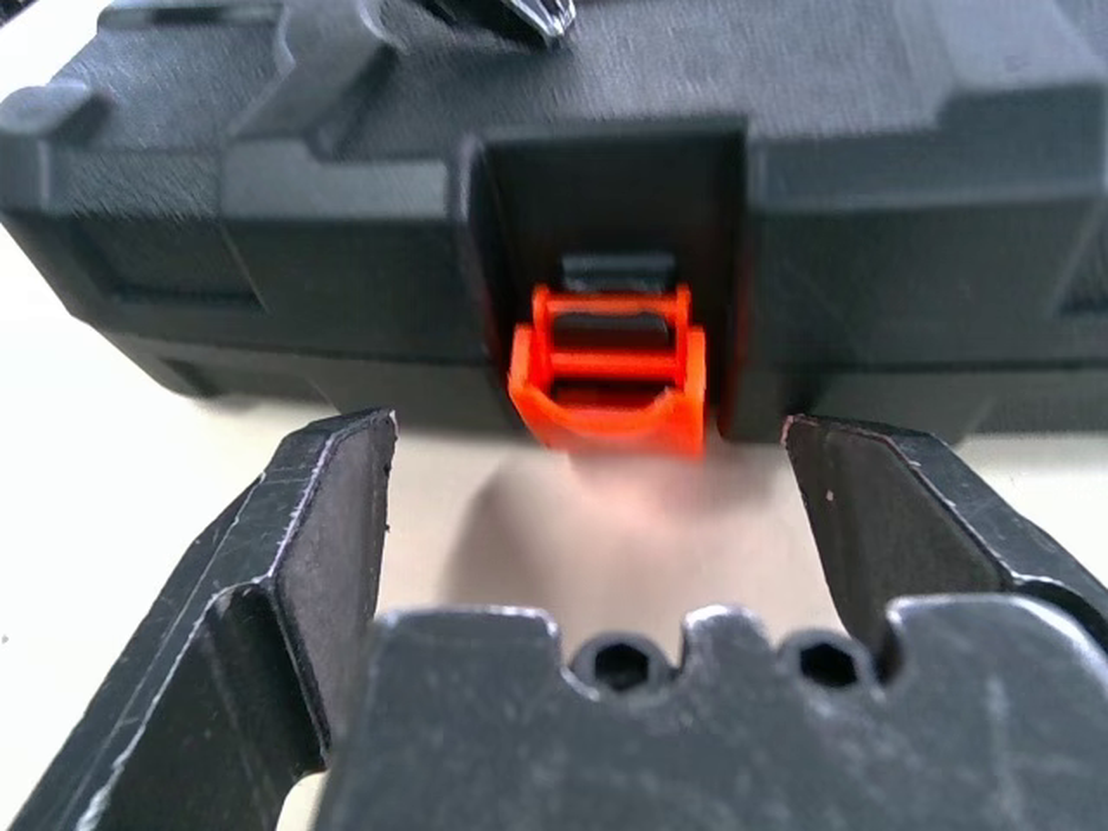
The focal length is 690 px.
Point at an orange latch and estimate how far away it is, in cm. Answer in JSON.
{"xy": [617, 390], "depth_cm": 10.7}
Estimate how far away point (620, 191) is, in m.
0.10
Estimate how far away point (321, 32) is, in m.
0.12
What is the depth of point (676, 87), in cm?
9.5
